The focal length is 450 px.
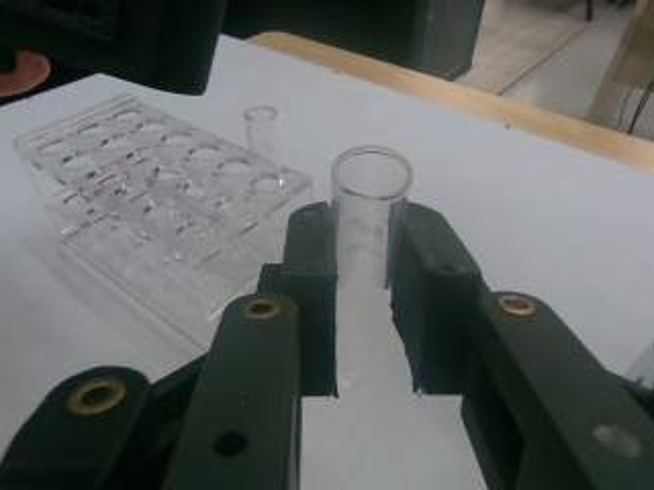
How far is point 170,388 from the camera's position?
0.216ft

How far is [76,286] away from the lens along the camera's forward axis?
267mm

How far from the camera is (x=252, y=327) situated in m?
0.069

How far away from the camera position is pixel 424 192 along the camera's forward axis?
0.338m

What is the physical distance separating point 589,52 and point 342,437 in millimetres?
2965

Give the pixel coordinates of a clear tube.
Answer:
(366,235)

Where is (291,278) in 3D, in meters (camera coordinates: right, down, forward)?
(-0.006, 0.006, 0.078)

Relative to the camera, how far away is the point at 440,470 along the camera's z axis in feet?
0.629

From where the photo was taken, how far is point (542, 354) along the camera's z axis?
0.063 m

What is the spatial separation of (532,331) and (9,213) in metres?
0.361

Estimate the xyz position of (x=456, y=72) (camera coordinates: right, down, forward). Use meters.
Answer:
(0.570, -0.759, 1.940)

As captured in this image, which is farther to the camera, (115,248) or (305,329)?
(115,248)

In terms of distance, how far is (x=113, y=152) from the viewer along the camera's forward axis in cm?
25.1

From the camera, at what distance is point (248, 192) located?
221 millimetres

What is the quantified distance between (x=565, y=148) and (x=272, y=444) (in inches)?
16.27

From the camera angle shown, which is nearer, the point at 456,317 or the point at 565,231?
the point at 456,317

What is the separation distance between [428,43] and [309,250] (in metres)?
1.701

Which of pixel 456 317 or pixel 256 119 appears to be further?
pixel 256 119
